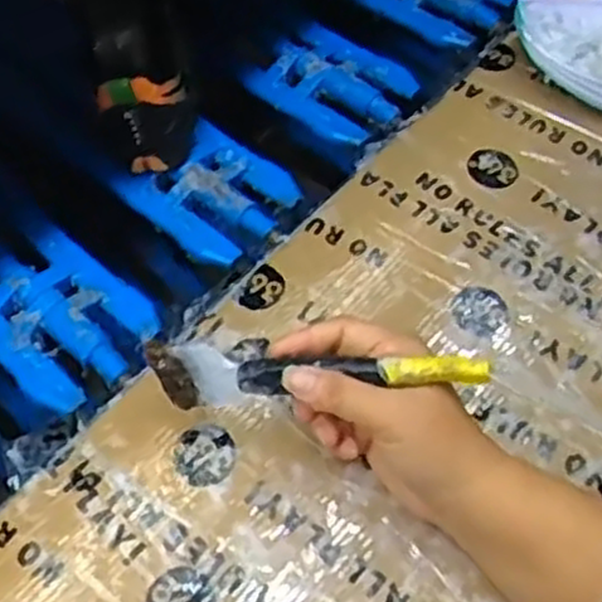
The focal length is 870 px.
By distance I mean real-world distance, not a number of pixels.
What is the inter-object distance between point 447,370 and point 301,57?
1.206 ft

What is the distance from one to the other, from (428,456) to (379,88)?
35.9 centimetres

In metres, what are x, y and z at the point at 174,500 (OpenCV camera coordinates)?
(-0.067, 0.104, 0.483)

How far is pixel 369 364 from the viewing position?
0.442m

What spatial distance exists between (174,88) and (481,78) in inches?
8.99

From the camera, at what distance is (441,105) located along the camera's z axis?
623 millimetres

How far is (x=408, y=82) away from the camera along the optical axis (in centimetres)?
68.4

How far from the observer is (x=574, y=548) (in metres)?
0.423

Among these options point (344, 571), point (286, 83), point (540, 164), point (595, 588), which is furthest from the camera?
point (286, 83)

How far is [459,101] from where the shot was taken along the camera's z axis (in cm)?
62.6

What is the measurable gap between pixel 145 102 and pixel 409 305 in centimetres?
21.7

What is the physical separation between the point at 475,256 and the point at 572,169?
105 mm

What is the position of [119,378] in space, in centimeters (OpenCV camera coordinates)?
(-11.4, 4.7, 55.9)

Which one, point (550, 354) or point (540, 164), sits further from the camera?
point (540, 164)

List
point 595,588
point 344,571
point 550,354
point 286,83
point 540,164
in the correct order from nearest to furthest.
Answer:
point 595,588 → point 344,571 → point 550,354 → point 540,164 → point 286,83

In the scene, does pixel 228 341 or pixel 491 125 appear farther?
pixel 491 125

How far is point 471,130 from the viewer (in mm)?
616

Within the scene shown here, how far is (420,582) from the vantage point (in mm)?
466

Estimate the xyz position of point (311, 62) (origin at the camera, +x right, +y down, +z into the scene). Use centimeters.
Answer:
(0.9, -19.8, 70.4)

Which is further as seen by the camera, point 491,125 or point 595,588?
point 491,125

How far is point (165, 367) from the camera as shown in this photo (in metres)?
0.473

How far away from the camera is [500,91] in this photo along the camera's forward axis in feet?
2.056

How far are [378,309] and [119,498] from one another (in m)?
0.185
